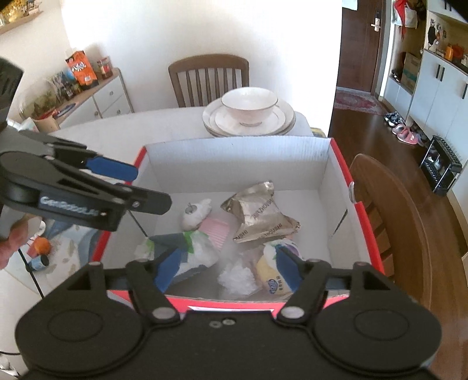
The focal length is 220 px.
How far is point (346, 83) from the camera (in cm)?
225.5
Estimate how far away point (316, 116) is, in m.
1.193
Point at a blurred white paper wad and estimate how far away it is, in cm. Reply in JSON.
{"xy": [237, 278], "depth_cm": 27.1}
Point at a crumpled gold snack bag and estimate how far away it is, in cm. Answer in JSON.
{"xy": [260, 213], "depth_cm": 28.4}
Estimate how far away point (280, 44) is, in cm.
89.4
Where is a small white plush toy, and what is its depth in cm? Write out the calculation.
Pixel: (194, 215)
Edge pixels: (182, 229), (207, 198)
Apparent span = sqrt((207 - 182)**2 + (229 - 198)**2) = 40 px
Real span ~ 5.8 cm
Distance from the camera = focal length * real span / apparent span = 220 * 5.8 / 40 = 31.9 cm
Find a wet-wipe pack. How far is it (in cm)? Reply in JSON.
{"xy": [187, 251], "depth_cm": 23.2}
